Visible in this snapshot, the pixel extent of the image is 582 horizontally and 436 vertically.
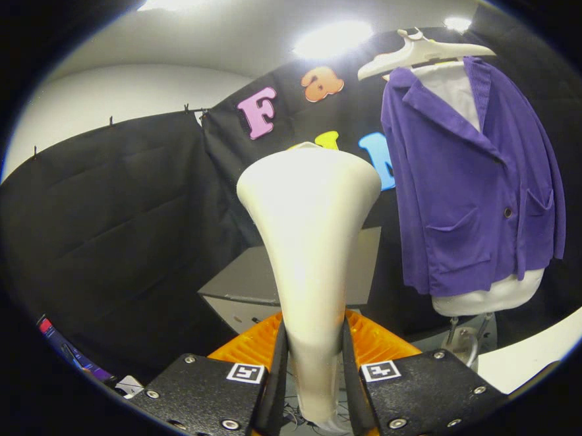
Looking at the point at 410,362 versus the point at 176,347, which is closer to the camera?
the point at 410,362

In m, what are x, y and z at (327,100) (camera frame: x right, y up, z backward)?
(0.165, 0.657, -0.892)

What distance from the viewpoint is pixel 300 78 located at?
0.898 meters

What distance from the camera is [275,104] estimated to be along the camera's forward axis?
39.51 inches

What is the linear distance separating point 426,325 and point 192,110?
7.066ft

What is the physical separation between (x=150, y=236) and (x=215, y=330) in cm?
72.8

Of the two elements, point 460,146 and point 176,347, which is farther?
point 176,347

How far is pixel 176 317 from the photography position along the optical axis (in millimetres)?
926

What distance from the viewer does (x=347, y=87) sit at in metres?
0.822

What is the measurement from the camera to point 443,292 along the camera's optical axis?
388 mm

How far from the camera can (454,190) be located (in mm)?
343

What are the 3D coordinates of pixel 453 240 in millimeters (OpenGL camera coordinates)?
(348, -55, -369)

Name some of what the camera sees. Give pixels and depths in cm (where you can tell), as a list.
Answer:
- white hanger (420, 53)
- purple jacket (469, 184): 31.8 cm
- metal stand (463, 338): 58.9 cm
- grey box-like table (252, 283): 52.9 cm
- cream-white garment steamer (310, 238): 11.6 cm
- white mannequin torso (490, 296)

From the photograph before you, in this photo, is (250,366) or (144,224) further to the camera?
(144,224)

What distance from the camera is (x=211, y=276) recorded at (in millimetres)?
1145

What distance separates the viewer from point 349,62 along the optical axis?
2.495 feet

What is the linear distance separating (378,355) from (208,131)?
4.742 ft

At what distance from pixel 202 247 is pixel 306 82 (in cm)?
115.7
